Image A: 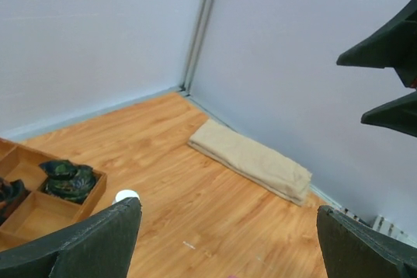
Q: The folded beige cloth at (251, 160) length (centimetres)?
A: 33.0
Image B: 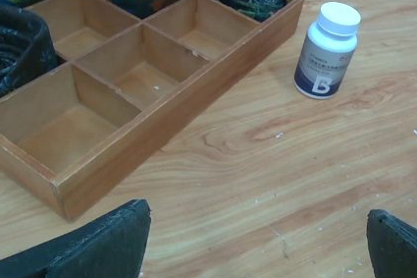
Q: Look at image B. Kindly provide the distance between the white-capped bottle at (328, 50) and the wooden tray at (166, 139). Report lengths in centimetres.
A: 17.1
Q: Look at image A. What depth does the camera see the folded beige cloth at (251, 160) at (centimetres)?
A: 79.8
